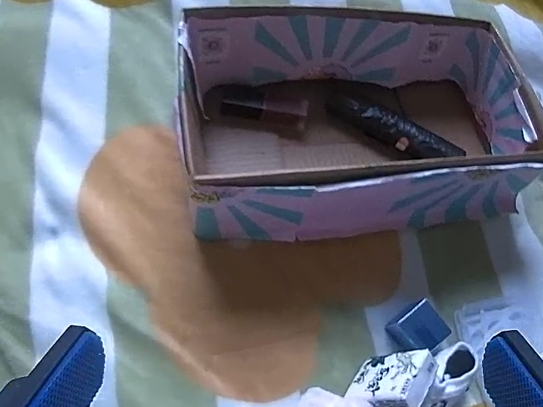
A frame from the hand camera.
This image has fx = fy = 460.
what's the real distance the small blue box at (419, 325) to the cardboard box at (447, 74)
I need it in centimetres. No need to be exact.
About 29 cm

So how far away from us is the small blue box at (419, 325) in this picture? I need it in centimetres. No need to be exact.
About 34 cm

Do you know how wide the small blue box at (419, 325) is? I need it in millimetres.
About 42 mm

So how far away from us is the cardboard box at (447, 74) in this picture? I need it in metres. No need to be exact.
About 0.47 m

